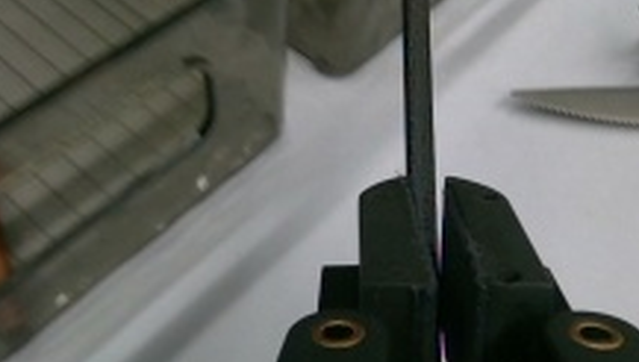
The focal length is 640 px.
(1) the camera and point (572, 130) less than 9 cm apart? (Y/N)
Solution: N
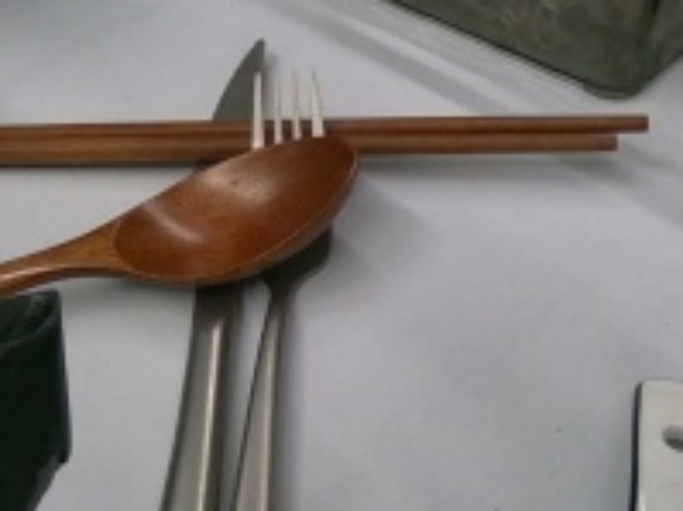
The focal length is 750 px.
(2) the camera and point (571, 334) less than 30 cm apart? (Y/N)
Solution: Y
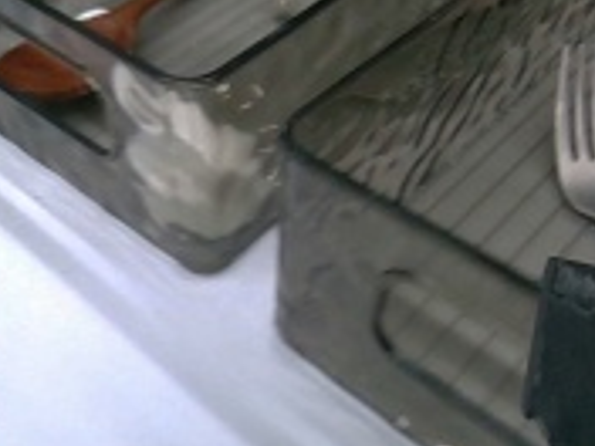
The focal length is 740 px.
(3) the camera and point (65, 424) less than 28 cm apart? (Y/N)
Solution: Y
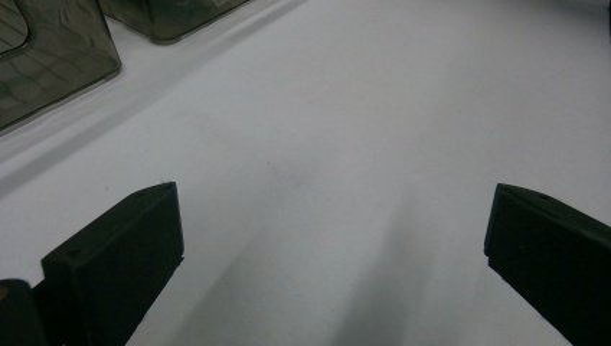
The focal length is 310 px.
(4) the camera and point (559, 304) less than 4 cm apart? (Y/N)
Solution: N
